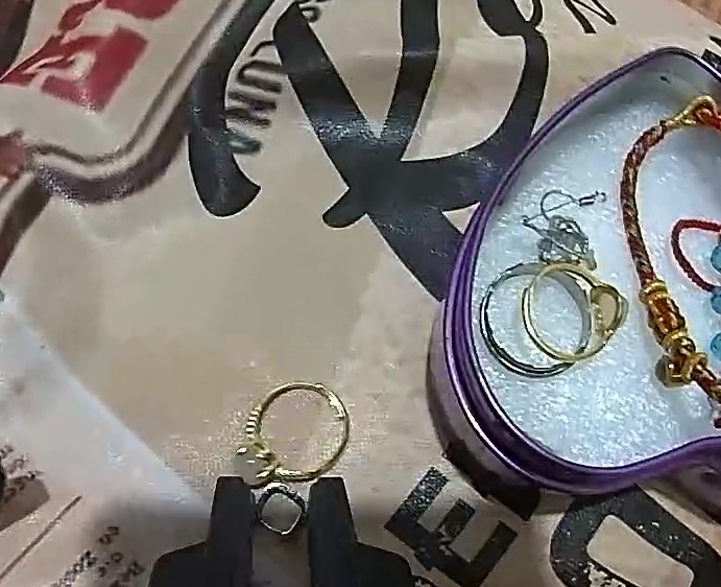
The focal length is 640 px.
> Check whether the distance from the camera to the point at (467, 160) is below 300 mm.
Yep.
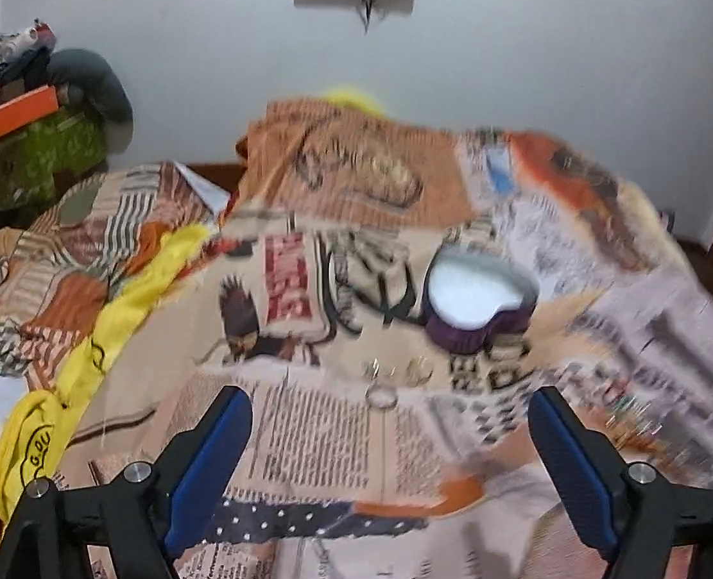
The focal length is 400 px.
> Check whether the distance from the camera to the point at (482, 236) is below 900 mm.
Yep.
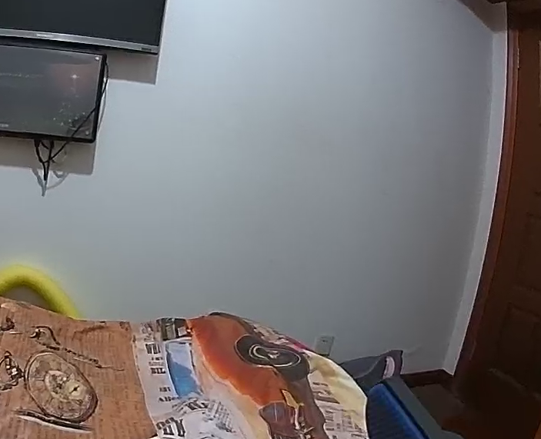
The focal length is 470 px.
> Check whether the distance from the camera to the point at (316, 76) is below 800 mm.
Nope.
